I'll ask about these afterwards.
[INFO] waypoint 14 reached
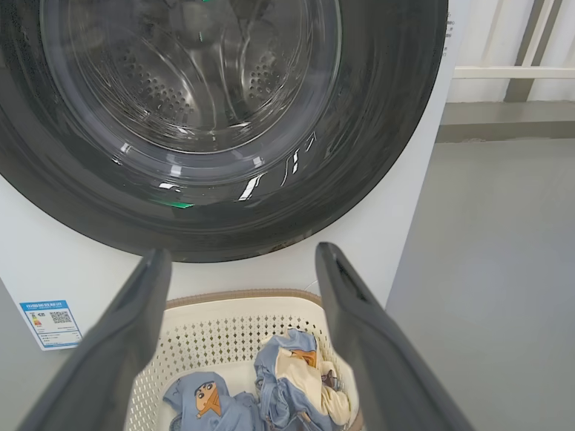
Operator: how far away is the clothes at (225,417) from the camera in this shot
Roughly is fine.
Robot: Roughly 455 mm.
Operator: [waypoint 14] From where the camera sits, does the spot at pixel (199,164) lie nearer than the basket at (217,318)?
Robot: yes
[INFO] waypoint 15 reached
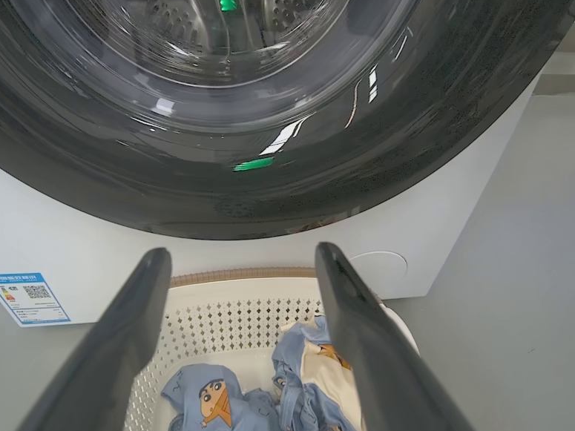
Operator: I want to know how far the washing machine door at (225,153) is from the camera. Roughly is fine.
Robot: The depth is 305 mm.
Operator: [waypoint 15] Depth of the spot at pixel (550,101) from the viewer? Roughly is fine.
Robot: The spot at pixel (550,101) sits about 1119 mm away.
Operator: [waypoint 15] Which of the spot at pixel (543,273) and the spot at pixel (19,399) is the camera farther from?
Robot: The spot at pixel (543,273), by depth.
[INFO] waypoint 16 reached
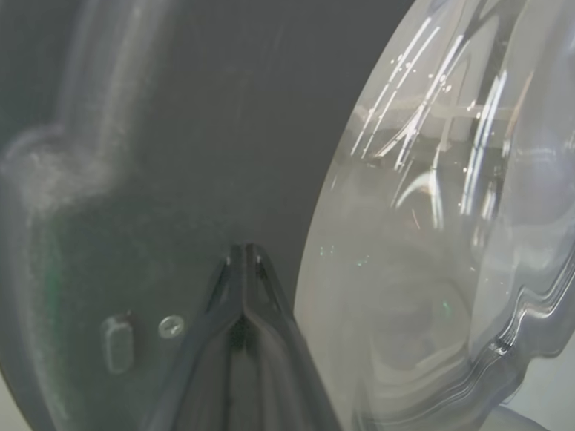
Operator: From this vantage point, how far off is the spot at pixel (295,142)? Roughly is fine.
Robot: 110 mm, roughly.
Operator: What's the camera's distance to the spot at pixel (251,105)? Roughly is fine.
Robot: I'd say 99 mm.
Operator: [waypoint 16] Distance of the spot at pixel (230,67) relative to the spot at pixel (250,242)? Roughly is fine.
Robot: 49 mm or so.
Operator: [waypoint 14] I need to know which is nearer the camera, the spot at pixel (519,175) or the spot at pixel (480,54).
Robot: The spot at pixel (519,175) is closest.
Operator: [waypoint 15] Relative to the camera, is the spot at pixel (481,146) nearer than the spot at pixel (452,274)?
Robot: yes
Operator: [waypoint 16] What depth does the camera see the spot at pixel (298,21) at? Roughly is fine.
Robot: Approximately 96 mm.
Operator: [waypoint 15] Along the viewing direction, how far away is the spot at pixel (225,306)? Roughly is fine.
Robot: About 447 mm.
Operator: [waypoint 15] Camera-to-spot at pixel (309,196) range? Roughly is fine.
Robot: Close to 328 mm.
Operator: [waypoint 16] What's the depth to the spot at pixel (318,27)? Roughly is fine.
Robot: I'd estimate 100 mm.
